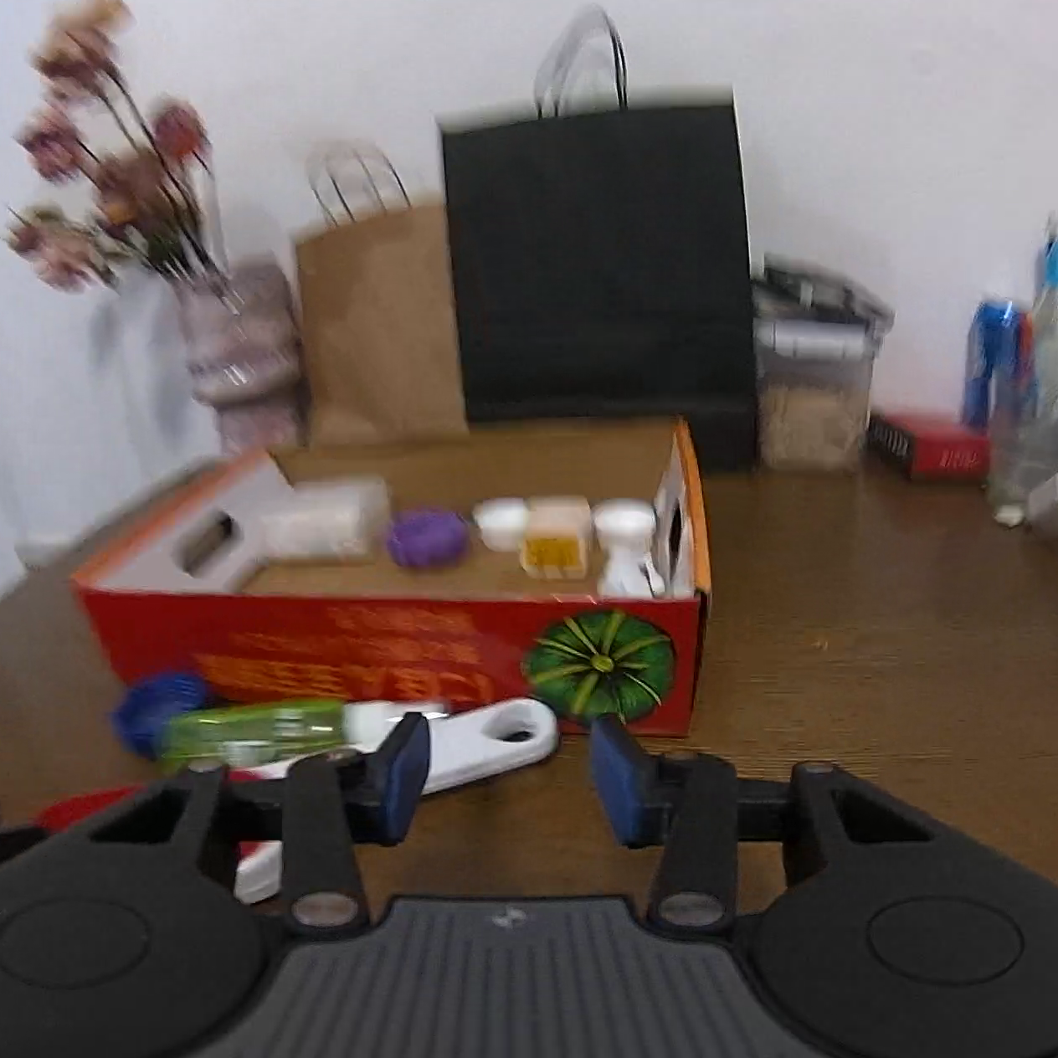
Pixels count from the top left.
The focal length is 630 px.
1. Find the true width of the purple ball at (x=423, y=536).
Approximately 5.4 centimeters.
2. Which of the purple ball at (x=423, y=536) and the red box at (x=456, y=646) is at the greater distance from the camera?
The purple ball.
